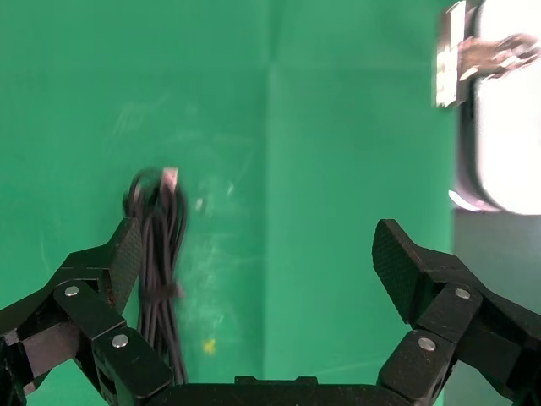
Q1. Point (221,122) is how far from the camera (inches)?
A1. 12.5 inches

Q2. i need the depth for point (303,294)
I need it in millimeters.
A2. 321 millimeters

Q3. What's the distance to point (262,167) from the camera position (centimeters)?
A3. 32.1 centimeters

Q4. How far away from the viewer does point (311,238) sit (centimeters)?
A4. 32.4 centimeters

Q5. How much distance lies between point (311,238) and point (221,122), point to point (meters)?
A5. 0.127 meters

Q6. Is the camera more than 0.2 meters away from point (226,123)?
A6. Yes

